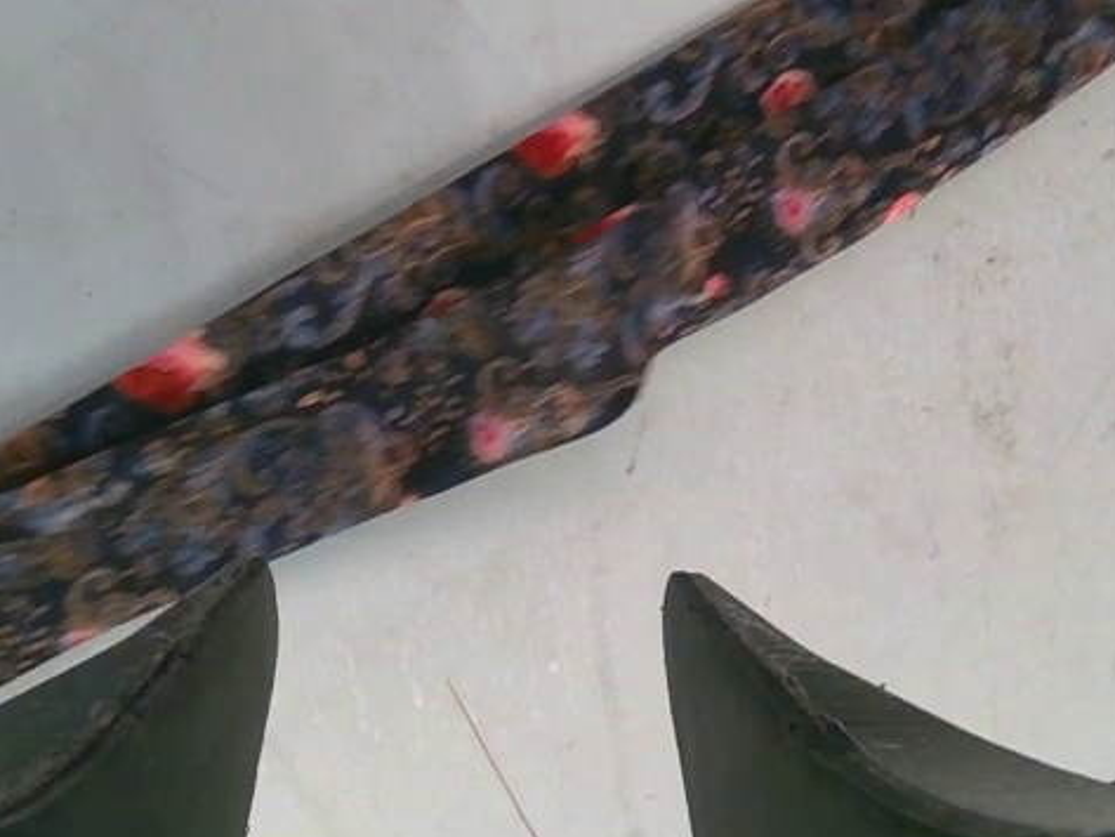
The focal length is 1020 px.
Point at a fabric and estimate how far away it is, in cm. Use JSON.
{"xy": [451, 350], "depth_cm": 20.1}
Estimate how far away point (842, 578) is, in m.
0.242
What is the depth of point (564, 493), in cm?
21.9
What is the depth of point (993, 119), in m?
0.231
